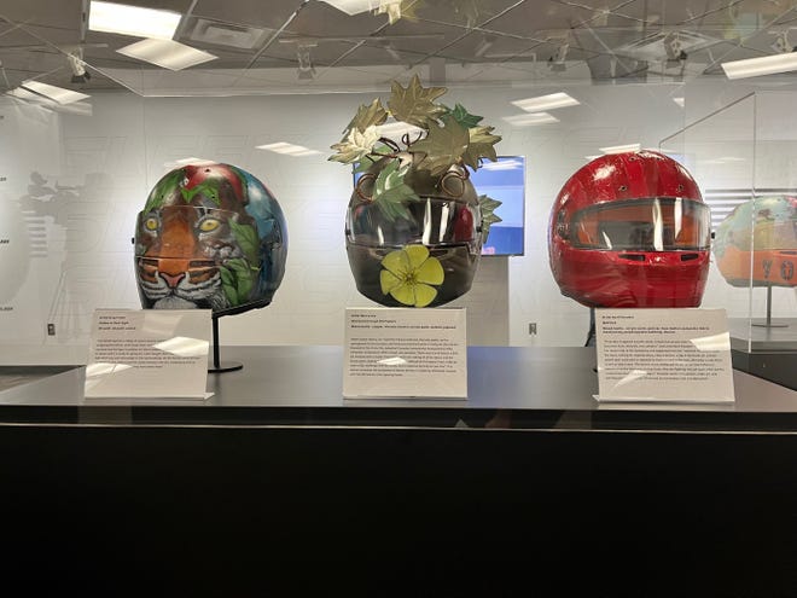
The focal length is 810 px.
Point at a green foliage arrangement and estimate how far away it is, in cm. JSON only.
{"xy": [417, 149], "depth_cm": 141.9}
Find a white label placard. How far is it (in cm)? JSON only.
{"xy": [663, 355], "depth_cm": 123.1}
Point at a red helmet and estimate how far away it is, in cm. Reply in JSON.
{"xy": [630, 233], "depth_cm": 142.5}
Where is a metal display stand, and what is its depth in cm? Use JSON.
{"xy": [215, 354], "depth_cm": 158.4}
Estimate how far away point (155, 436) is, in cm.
123.1
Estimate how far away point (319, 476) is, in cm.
120.7
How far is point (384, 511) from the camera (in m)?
1.200
